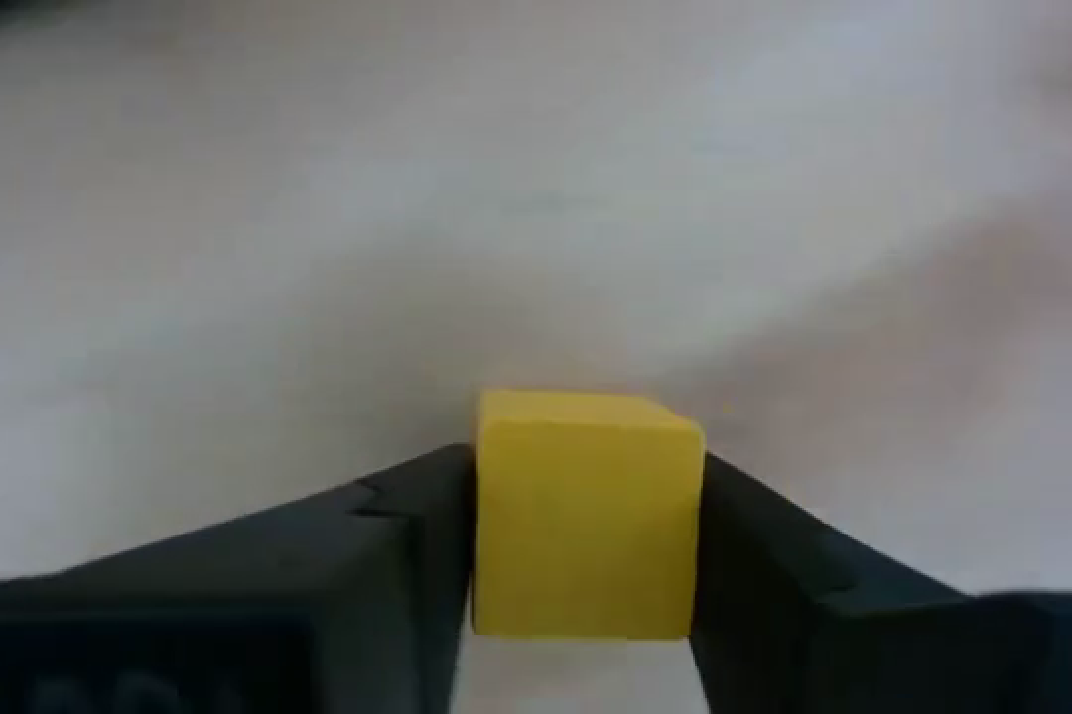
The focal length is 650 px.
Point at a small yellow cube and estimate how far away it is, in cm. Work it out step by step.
Pixel: (582, 512)
Endpoints: (477, 513), (698, 517)
Apparent size = sqrt((698 - 477)^2 + (517 - 513)^2) = 221 px
True size ≈ 2.9 cm
Distance = focal length * true size / apparent size = 650 * 2.9 / 221 = 8.5 cm
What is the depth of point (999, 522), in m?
0.127
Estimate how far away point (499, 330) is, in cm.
10.9
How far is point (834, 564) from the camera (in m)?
0.065
